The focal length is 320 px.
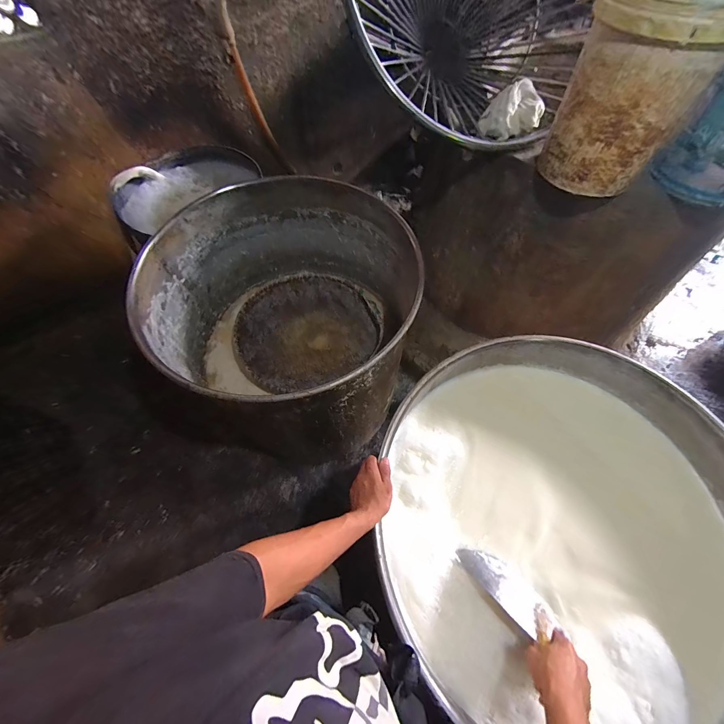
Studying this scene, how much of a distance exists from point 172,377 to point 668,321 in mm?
2416

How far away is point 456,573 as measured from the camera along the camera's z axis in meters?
0.634

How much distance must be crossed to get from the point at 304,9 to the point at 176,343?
1815mm

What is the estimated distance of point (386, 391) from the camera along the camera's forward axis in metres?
1.108

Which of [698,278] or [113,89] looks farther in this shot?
[698,278]

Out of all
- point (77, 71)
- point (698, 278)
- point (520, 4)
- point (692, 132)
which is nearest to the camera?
point (692, 132)

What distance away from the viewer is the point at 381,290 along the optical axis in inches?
53.42

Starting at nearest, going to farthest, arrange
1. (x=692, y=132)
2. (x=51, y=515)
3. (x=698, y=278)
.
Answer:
(x=692, y=132) → (x=51, y=515) → (x=698, y=278)

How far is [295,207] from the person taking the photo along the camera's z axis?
1.153 metres

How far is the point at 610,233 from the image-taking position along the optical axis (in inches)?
42.59

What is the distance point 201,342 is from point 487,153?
1190 millimetres

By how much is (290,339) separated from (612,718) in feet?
4.010

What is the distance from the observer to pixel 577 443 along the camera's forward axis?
83.5 centimetres

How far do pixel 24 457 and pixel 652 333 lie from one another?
2.876m

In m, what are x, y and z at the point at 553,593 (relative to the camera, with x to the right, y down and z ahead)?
(0.385, 0.464, 0.646)

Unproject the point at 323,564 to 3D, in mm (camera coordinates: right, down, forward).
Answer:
(-54, 286, 454)

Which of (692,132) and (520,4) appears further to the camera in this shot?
(520,4)

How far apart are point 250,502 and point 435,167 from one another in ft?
5.328

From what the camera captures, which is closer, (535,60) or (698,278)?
(535,60)

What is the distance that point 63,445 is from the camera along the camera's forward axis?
4.123 ft

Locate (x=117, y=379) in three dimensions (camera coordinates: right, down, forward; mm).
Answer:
(-1180, 87, 1553)

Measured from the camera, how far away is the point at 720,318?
1804 millimetres

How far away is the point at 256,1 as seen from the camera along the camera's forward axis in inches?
56.95
